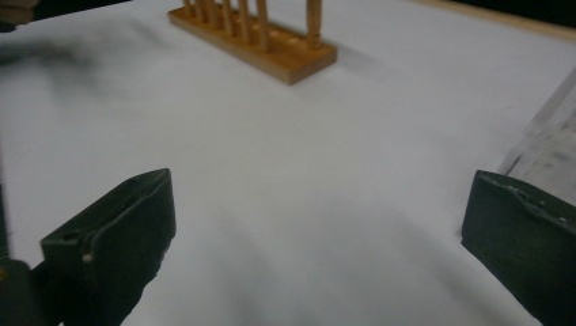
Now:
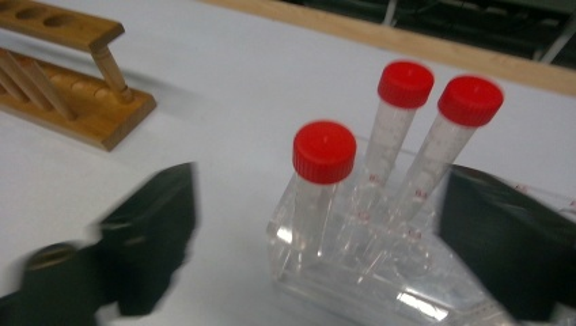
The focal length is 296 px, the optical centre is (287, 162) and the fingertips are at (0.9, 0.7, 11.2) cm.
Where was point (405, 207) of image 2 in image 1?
out of view
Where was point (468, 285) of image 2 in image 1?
out of view
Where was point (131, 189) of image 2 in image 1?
[306, 117]
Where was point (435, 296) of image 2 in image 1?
out of view
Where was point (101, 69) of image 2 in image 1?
[308, 9]
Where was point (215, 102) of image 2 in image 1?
[397, 68]
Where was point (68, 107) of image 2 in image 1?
[268, 43]
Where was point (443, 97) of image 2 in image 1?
out of view
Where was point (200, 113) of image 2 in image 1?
[380, 74]
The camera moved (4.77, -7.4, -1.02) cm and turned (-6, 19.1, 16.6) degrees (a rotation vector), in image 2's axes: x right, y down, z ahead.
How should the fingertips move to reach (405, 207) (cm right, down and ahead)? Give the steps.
Same point in image 1: out of view, so can't triangulate
Depth ≈ 14.9 cm
Right of the camera = (x - centre x) * depth / focal length = (405 - 287) * 14.9 / 296 = 5.9 cm
Down from the camera = (y - centre y) * depth / focal length = (207 - 162) * 14.9 / 296 = 2.3 cm
From the fingertips = (right, down, depth) - fingertips = (5.9, 2.3, 14.9) - (0.9, 0.7, 11.2) = (5.0, 1.6, 3.7) cm
Between the fingers? no
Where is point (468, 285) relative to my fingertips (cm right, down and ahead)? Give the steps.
Same point in image 1: out of view, so can't triangulate
Depth ≈ 12.7 cm
Right of the camera = (x - centre x) * depth / focal length = (468 - 287) * 12.7 / 296 = 7.8 cm
Down from the camera = (y - centre y) * depth / focal length = (285 - 162) * 12.7 / 296 = 5.3 cm
From the fingertips = (right, down, depth) - fingertips = (7.8, 5.3, 12.7) - (0.9, 0.7, 11.2) = (6.9, 4.6, 1.5) cm
Between the fingers? no
